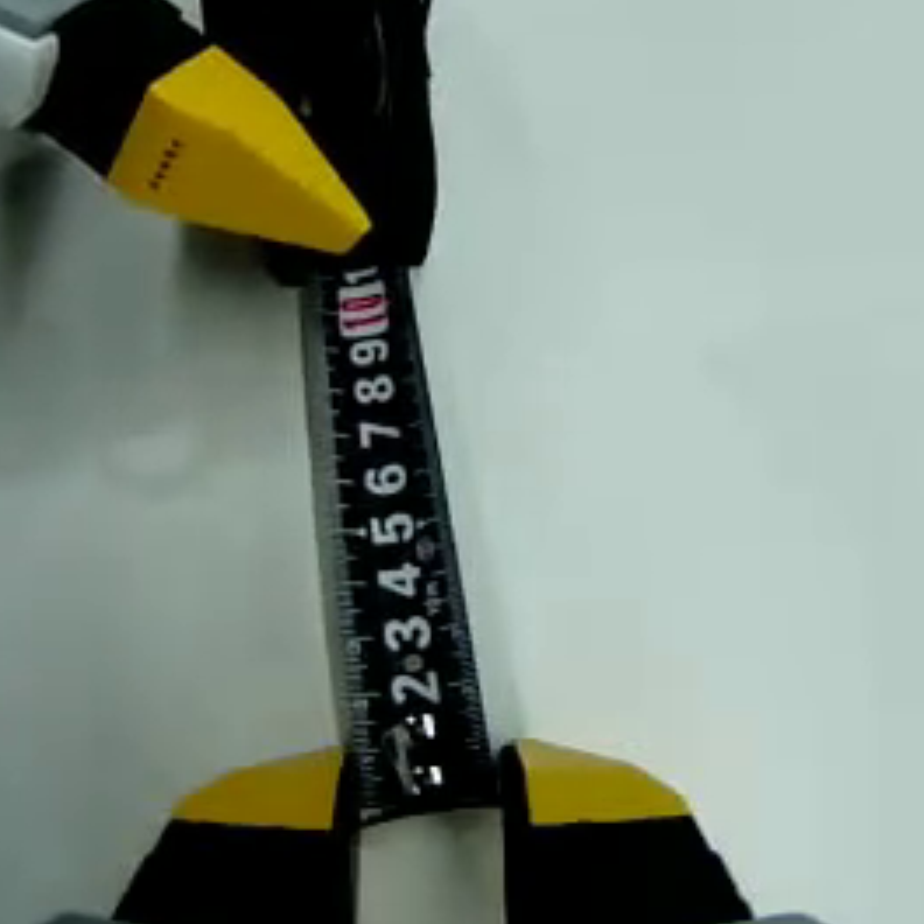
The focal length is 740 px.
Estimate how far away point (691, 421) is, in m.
0.161
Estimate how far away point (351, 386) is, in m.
0.157
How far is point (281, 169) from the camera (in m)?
0.121
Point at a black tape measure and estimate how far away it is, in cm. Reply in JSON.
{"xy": [418, 743], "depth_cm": 11.6}
